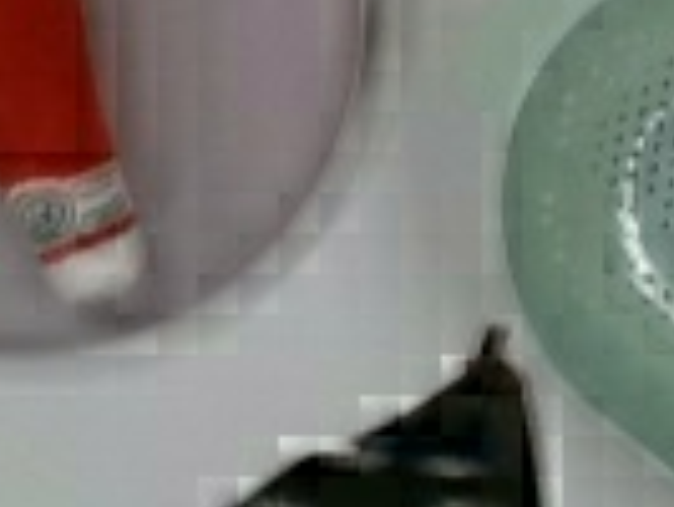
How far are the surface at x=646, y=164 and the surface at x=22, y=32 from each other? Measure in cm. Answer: 21.3cm.
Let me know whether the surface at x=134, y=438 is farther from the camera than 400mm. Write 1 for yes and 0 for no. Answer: 1
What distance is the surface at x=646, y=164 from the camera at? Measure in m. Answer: 0.532m.
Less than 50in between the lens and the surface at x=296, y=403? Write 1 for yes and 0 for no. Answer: 1
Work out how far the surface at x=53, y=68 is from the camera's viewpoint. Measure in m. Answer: 0.512m.
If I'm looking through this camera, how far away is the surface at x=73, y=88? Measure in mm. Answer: 515mm.
